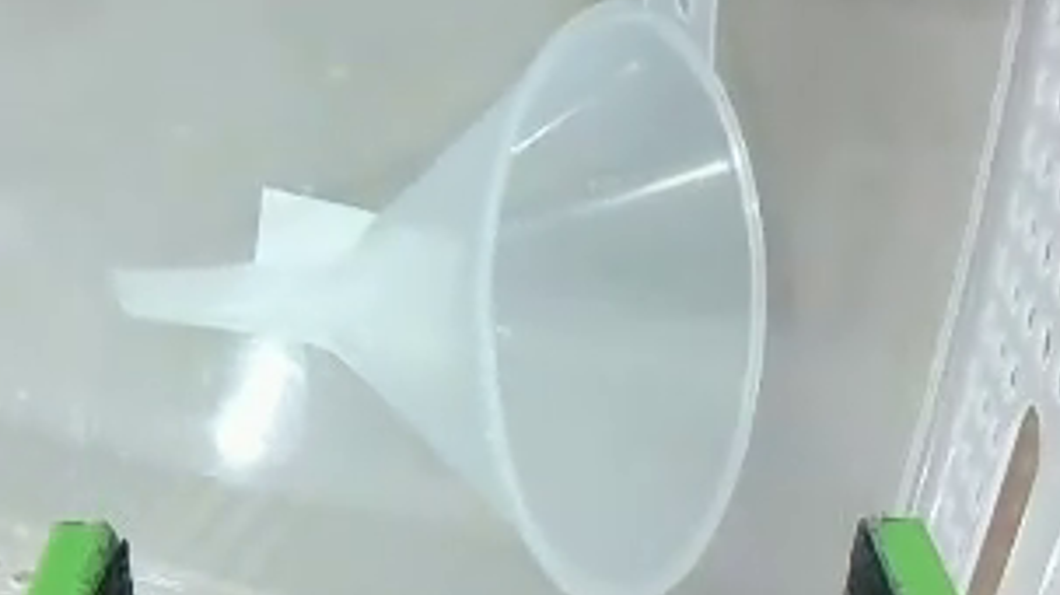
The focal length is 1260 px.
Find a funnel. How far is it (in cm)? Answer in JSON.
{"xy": [582, 313], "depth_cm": 26.8}
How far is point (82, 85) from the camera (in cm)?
28.4
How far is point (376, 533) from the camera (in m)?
0.300
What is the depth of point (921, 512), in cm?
25.8
